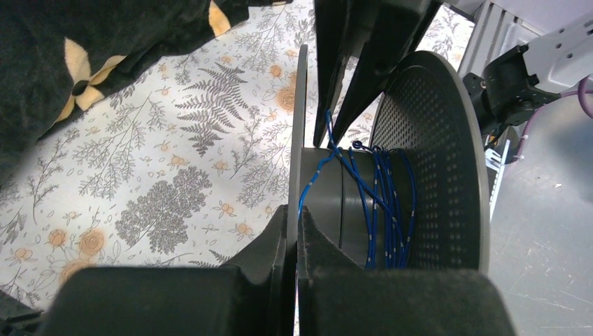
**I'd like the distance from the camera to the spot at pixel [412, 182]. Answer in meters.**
It's 0.151m away.

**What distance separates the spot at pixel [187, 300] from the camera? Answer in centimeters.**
Looks like 3.1cm.

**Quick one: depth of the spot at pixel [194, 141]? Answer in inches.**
Roughly 16.9in from the viewpoint.

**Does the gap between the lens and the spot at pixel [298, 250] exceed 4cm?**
Yes

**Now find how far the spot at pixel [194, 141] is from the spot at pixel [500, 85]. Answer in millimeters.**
~433mm

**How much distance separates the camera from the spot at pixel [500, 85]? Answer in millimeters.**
About 410mm.

